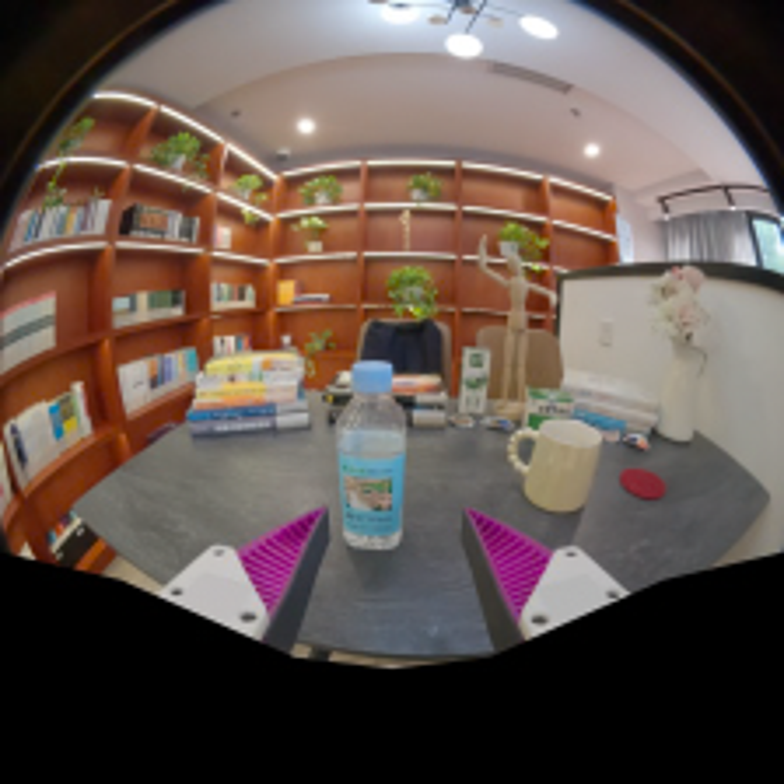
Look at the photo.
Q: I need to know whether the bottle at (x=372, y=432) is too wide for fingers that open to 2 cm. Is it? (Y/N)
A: Y
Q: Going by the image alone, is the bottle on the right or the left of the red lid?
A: Left
